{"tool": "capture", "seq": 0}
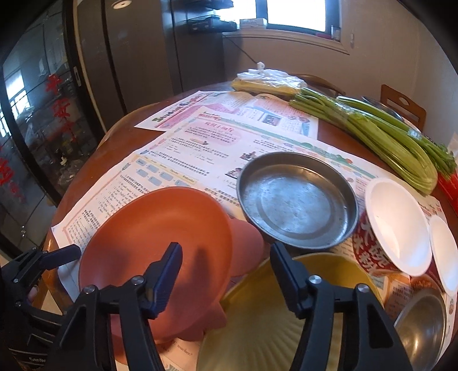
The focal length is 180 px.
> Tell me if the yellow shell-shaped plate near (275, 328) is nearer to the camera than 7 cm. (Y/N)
N.
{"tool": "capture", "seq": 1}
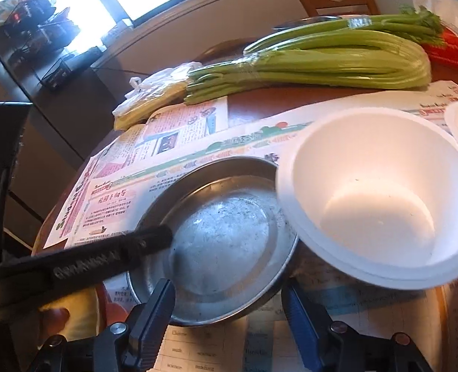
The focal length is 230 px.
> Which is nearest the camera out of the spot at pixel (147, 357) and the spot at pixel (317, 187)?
The spot at pixel (147, 357).
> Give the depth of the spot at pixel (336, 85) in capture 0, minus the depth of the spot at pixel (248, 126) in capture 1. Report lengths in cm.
61.1 cm.
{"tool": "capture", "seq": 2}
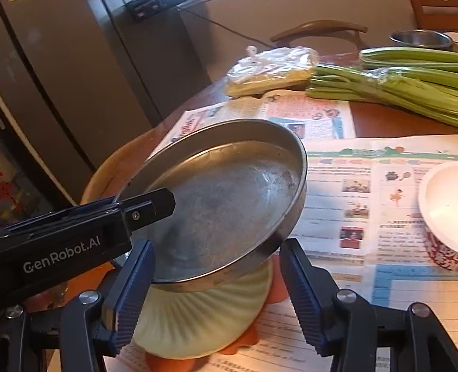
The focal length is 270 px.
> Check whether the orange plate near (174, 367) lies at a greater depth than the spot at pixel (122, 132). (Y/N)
N.
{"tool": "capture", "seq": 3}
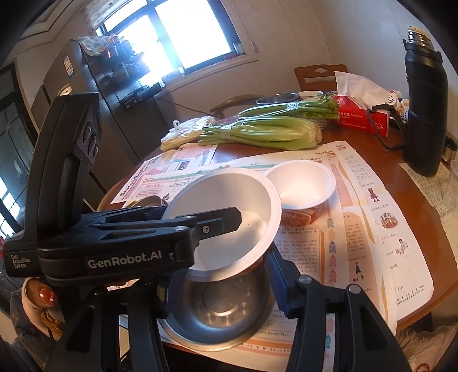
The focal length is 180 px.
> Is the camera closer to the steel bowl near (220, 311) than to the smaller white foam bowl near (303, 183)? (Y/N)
Y.
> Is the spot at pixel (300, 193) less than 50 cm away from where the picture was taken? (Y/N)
Y.
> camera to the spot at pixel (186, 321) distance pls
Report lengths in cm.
16.8 cm.
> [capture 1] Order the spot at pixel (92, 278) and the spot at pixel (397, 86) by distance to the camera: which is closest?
The spot at pixel (92, 278).
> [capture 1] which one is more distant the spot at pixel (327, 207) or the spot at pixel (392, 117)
The spot at pixel (327, 207).
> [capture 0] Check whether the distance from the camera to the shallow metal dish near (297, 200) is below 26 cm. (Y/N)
Y.
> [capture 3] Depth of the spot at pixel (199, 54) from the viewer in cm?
108.9 cm.
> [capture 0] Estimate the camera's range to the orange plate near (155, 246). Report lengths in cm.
15.2 cm.
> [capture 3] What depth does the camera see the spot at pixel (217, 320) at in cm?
17.2 cm.
